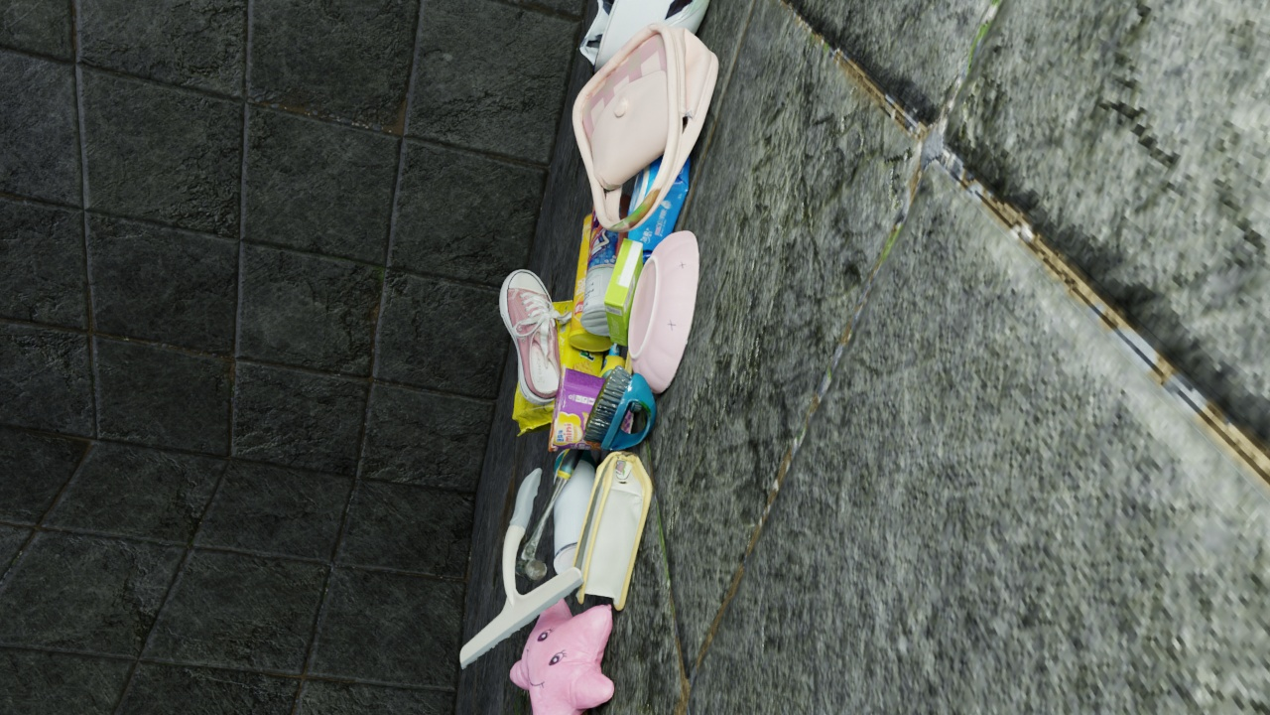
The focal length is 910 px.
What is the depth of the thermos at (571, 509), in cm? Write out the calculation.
Edges: (587, 457), (557, 574)
Real span across the view ≈ 16.8 cm
Span in the image = √((587 − 557)² + (574 − 457)²) = 121 px
Distance from the camera = focal length × real span / span in the image = 910 × 16.8 / 121 = 126.3 cm
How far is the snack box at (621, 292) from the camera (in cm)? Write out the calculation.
Edges: (632, 240), (613, 343)
Real span across the view ≈ 13.1 cm
Span in the image = √((632 − 613)² + (343 − 240)²) = 105 px
Distance from the camera = focal length × real span / span in the image = 910 × 13.1 / 105 = 113.5 cm
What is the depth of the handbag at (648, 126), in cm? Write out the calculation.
Edges: (700, 39), (600, 223)
Real span across the view ≈ 24.5 cm
Span in the image = √((700 − 600)² + (223 − 39)²) = 209 px
Distance from the camera = focal length × real span / span in the image = 910 × 24.5 / 209 = 106.7 cm
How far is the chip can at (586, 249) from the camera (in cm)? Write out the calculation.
Edges: (587, 214), (596, 352)
Real span across the view ≈ 21.6 cm
Span in the image = √((596 − 587)² + (352 − 214)²) = 138 px
Distance from the camera = focal length × real span / span in the image = 910 × 21.6 / 138 = 142.4 cm
